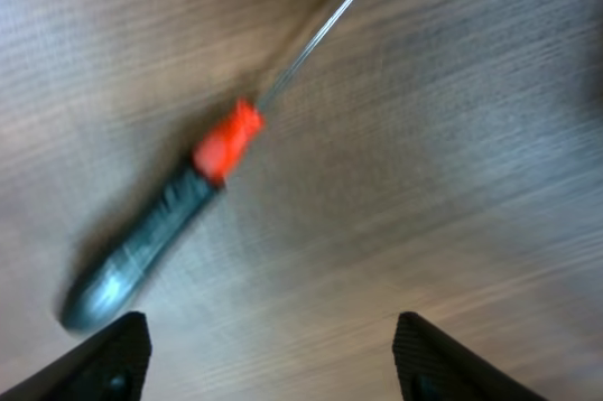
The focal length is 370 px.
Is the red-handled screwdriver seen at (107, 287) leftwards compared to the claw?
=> Yes.
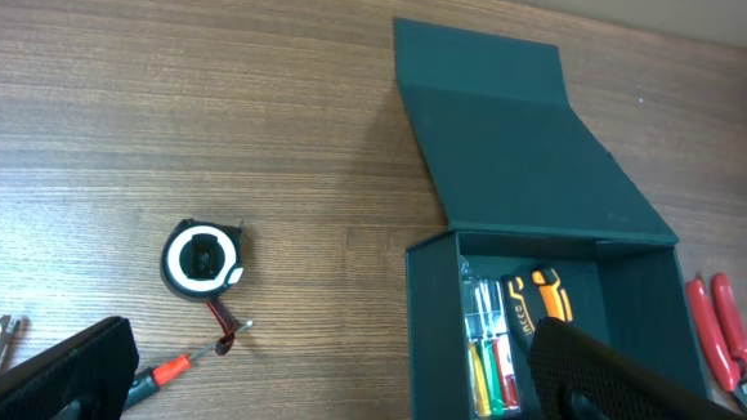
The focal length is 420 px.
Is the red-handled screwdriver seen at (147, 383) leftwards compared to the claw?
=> Yes.
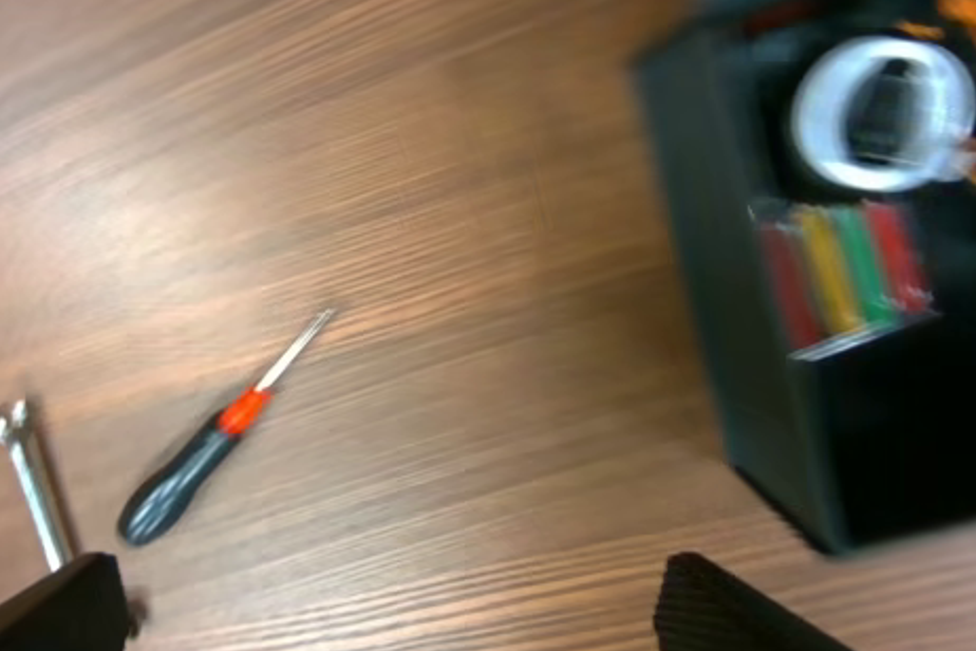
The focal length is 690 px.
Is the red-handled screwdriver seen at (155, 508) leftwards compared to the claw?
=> Yes.
